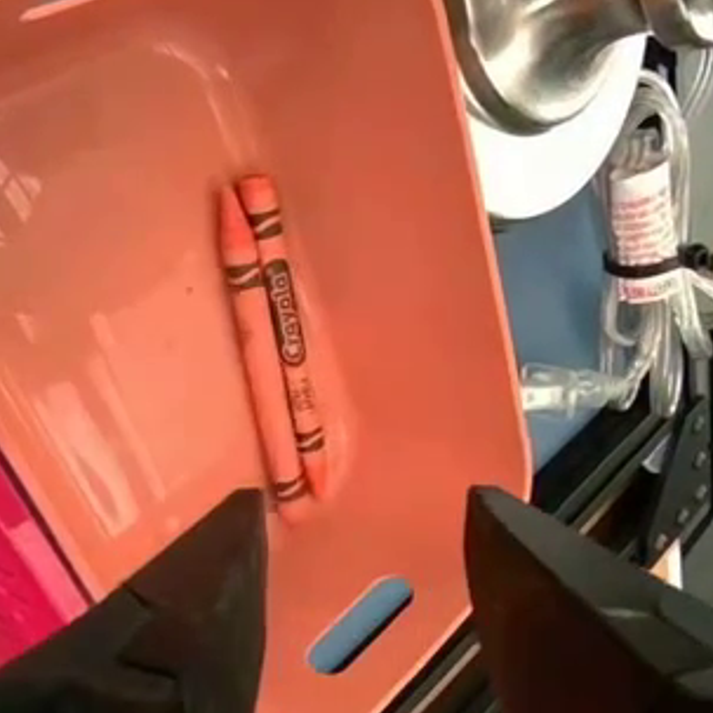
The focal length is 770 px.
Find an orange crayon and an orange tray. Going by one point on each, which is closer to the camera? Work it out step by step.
Orange crayon: at (257, 189), depth ≈ 18.5 cm
Orange tray: at (95, 102), depth ≈ 16.1 cm
Depths: 16.1 < 18.5
Answer: orange tray
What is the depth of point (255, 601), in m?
0.089
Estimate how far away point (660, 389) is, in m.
0.317
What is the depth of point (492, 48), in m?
0.180
